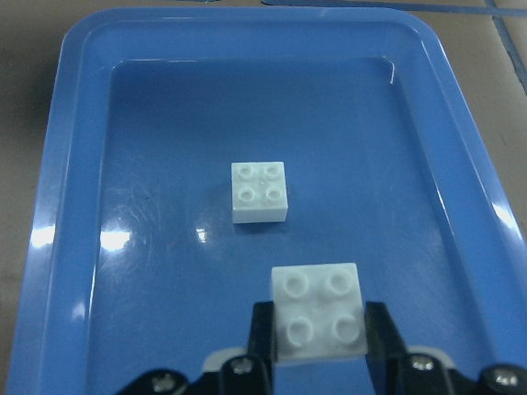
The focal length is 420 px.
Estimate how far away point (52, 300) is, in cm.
20.6
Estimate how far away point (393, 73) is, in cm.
33.8
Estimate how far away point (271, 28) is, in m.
0.316
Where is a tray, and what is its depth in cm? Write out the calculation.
Pixel: (144, 279)
Endpoints: (36, 201), (505, 200)
Size in the image = sqrt((505 - 36)^2 + (201 - 200)^2) = 469 px
True size ≈ 26.2 cm
Depth = focal length * true size / size in the image = 420 * 26.2 / 469 = 23.5 cm
